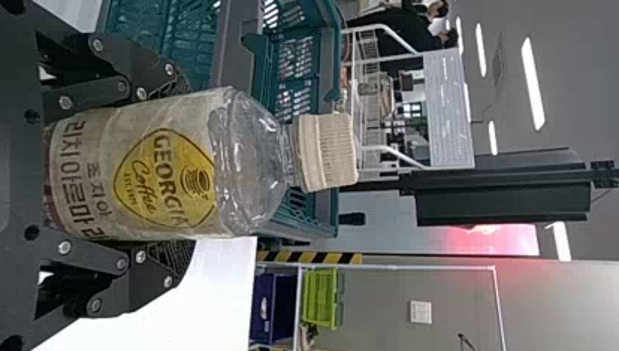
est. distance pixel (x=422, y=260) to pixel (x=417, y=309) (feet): 1.0
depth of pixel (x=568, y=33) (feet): 11.2
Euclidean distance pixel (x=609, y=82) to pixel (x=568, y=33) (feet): 3.3
